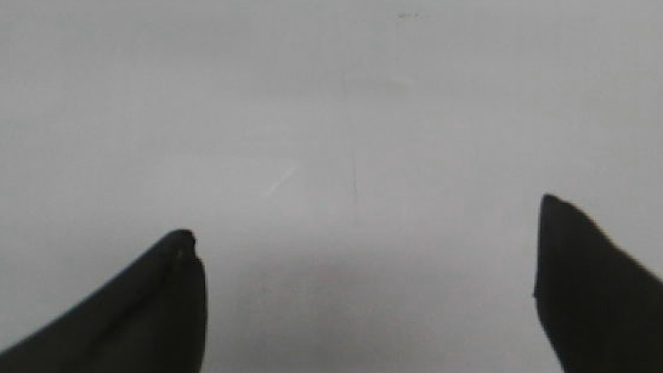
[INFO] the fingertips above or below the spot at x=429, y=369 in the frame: Above.
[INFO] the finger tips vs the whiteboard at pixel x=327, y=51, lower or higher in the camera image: Lower.
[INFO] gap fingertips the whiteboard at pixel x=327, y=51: 0.170 metres.
